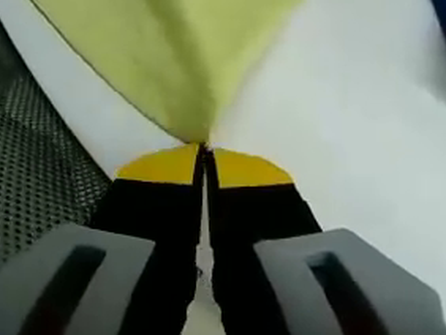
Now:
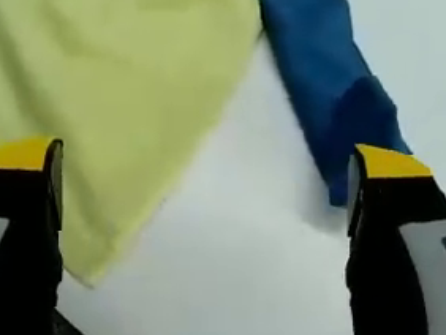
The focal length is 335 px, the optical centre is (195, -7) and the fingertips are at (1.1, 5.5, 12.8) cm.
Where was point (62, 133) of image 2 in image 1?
out of view
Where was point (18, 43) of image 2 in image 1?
out of view
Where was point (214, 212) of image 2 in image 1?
[332, 61]
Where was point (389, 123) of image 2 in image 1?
out of view
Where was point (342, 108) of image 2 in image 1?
out of view
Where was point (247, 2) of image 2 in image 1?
out of view
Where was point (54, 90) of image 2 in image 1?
out of view
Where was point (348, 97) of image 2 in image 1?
out of view
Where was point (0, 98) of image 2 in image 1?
out of view
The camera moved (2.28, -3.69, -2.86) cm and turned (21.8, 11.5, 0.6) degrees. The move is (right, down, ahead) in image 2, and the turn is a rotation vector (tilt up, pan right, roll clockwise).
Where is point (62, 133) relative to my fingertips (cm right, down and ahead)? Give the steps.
Same point in image 1: out of view, so can't triangulate
Depth by eye ≈ 17.1 cm
Right of the camera ≈ -7.7 cm
Down from the camera ≈ 8.1 cm
From the fingertips = (right, down, depth) - fingertips = (-7.7, 8.1, 17.1) - (1.1, 5.5, 12.8) = (-8.8, 2.6, 4.3) cm
If I closed now, would that point be between the fingertips? no
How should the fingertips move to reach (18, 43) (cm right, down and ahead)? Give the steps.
Same point in image 1: out of view, so can't triangulate
Depth by eye ≈ 21.8 cm
Right of the camera ≈ -12.9 cm
Down from the camera ≈ 3.6 cm
From the fingertips = (right, down, depth) - fingertips = (-12.9, 3.6, 21.8) - (1.1, 5.5, 12.8) = (-14.0, -1.9, 9.0) cm
If I closed now, would that point be between the fingertips? no
